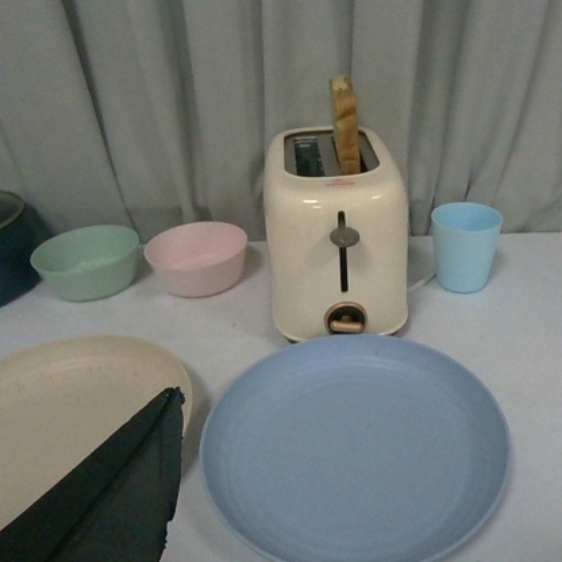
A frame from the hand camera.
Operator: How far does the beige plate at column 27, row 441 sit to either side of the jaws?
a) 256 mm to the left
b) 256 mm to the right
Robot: a)
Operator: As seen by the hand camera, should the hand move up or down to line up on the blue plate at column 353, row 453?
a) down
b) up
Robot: a)
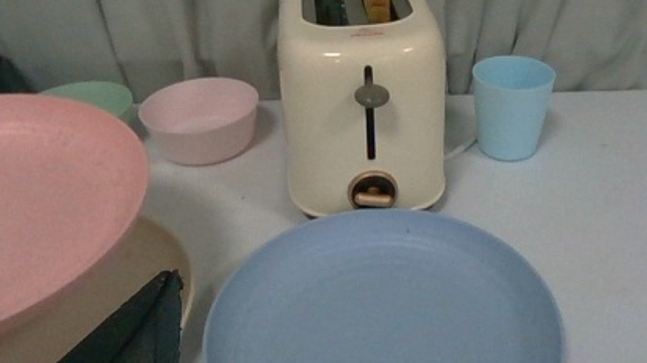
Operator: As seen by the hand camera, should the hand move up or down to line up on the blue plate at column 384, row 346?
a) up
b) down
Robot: b)
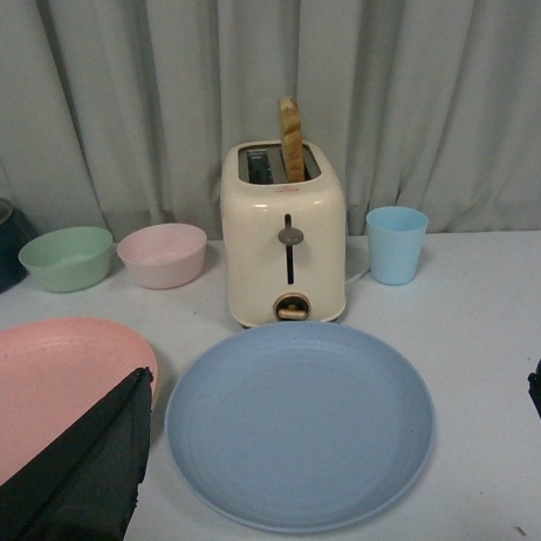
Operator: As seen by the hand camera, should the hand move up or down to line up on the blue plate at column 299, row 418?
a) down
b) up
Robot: a)
